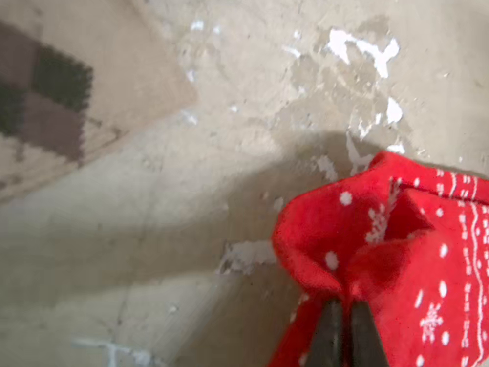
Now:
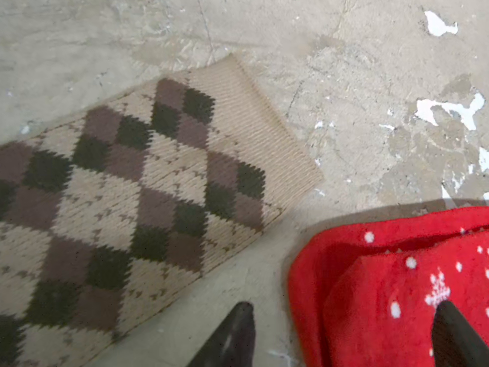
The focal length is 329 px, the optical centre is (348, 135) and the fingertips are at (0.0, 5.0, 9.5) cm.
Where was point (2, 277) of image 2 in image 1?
out of view
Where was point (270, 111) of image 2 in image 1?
out of view
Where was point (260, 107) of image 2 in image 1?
out of view
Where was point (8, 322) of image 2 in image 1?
out of view
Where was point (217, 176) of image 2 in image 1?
out of view
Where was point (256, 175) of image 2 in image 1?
[75, 72]
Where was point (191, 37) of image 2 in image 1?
out of view
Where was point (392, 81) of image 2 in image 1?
out of view
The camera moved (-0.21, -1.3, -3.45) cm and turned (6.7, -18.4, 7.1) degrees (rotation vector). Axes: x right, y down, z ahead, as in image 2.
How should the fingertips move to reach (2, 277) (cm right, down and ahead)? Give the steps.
Same point in image 1: out of view, so can't triangulate
Depth ~ 9.9 cm
Right of the camera ~ -10.4 cm
Down from the camera ~ 4.0 cm
From the fingertips = (right, down, depth) - fingertips = (-10.4, 4.0, 9.9) - (0.0, 5.0, 9.5) = (-10.4, -1.0, 0.4) cm
Is that point where the fingertips would close? no
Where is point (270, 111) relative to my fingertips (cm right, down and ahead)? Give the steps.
Same point in image 1: out of view, so can't triangulate
Depth ~ 15.3 cm
Right of the camera = (x - centre x) * depth / focal length = (270 - 348) * 15.3 / 329 = -3.6 cm
Down from the camera = (y - centre y) * depth / focal length = (111 - 135) * 15.3 / 329 = -1.1 cm
From the fingertips = (right, down, depth) - fingertips = (-3.6, -1.1, 15.3) - (0.0, 5.0, 9.5) = (-3.6, -6.1, 5.8) cm
Is that point where the fingertips would close? no
